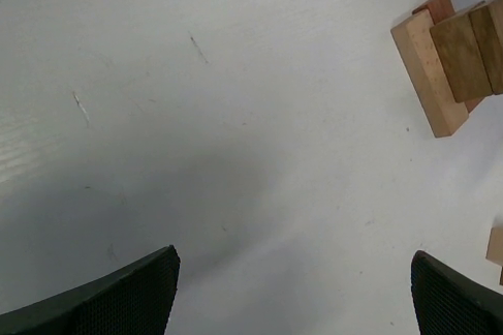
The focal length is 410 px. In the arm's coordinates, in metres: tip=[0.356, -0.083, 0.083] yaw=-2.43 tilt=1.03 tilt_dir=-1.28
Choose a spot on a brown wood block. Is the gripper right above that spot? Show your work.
Brown wood block: at (446, 114)
Spot straight below the gripper: (215, 244)
Offset right in the image: about 0.176 m
Offset up in the image: about 0.094 m
Image right, in the arm's axes = (cos(yaw), sin(yaw)) = (cos(-2.43), sin(-2.43)) = (-0.757, -0.653)
Image up, in the arm's axes = (-sin(yaw), cos(yaw)) = (0.653, -0.757)
Move = offset right * image right + offset up * image up = 0.176 * (-0.757, -0.653) + 0.094 * (0.653, -0.757) = (-0.072, -0.186) m
Goal = tip + move = (0.356, -0.083) + (-0.072, -0.186) = (0.284, -0.269) m
Distance to move = sqrt((-0.072)^2 + (-0.186)^2) = 0.199 m
Lined up (within 0.02 m)? 0.199 >= 0.02, so no
